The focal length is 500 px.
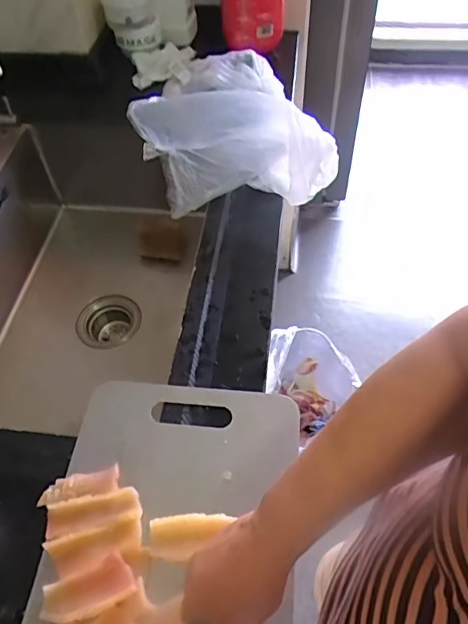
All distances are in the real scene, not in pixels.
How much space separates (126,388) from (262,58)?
561mm

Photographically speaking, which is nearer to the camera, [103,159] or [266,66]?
[266,66]

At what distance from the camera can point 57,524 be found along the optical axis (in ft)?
1.534

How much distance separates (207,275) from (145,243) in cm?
28.4

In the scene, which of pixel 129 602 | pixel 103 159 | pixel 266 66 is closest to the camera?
pixel 129 602

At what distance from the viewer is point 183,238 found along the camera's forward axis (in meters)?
0.889

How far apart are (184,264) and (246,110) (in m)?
0.317

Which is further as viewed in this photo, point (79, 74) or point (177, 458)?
point (79, 74)

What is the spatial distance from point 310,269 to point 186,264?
31.95 inches

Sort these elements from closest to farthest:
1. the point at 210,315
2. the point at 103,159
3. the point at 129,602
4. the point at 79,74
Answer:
the point at 129,602 < the point at 210,315 < the point at 79,74 < the point at 103,159

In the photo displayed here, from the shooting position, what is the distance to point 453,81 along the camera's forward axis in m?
1.921

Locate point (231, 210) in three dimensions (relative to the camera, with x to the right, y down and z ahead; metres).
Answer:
(-0.004, -0.149, 0.734)

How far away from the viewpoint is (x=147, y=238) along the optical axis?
0.888 metres

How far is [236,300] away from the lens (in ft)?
2.112

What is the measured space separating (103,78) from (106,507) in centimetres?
79.7

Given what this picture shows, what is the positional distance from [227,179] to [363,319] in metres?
0.824

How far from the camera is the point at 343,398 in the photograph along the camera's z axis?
677 millimetres

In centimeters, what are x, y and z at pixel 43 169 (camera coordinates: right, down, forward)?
(-34.3, -25.6, 89.8)

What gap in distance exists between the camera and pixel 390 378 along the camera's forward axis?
31.7 cm

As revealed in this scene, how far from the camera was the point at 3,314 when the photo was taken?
0.922 m

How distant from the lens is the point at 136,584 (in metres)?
0.432

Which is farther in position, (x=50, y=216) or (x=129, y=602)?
(x=50, y=216)

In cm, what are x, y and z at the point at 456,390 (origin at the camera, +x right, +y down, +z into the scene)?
(13.7, 4.8, 30.6)
